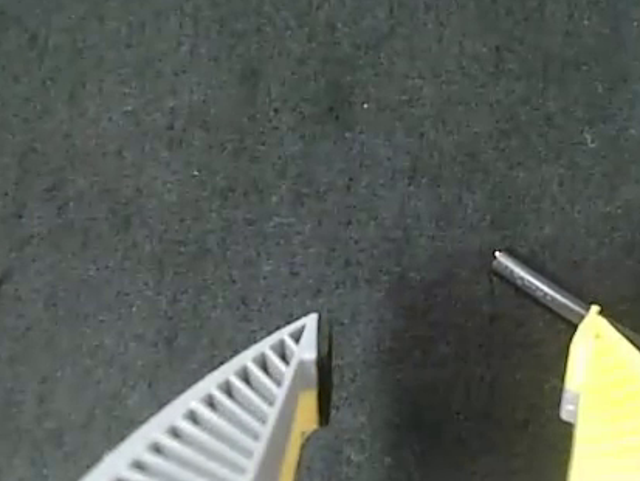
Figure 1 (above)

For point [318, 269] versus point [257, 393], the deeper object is point [318, 269].
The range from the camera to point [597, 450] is 9 centimeters.
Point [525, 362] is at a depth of 13 centimeters.
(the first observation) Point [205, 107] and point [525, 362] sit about 8 centimeters from each other.
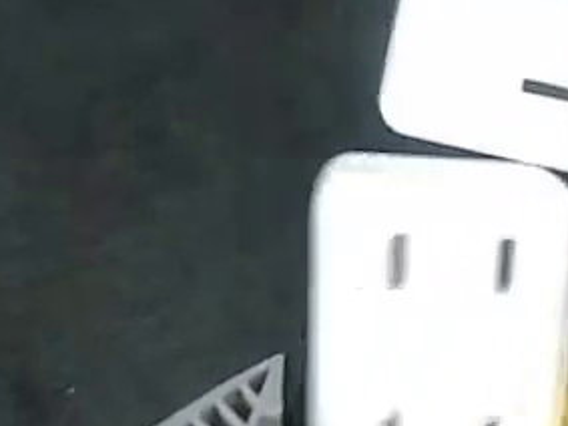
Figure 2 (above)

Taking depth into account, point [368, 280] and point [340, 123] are 3 centimeters apart.
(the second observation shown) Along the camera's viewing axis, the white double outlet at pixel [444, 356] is 10 centimeters out.
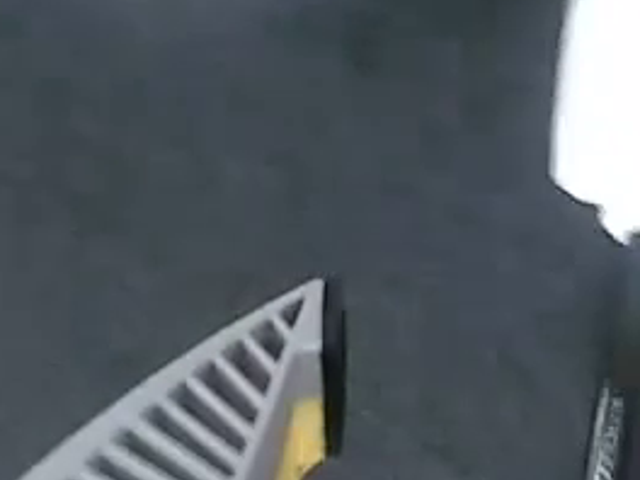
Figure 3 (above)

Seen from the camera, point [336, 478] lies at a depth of 20 centimeters.
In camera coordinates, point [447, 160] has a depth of 18 centimeters.
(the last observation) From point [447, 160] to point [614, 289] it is 3 centimeters.
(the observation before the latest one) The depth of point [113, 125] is 13 centimeters.
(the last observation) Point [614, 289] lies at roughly 18 centimeters from the camera.
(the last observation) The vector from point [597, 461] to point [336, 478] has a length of 5 centimeters.
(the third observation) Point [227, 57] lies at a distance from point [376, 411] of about 7 centimeters.
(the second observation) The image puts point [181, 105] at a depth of 13 centimeters.
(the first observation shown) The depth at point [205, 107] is 15 centimeters.
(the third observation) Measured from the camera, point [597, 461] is 18 centimeters away.
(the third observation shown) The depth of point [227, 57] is 18 centimeters.
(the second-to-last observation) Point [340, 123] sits 12 centimeters from the camera.
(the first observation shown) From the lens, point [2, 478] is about 15 centimeters away.
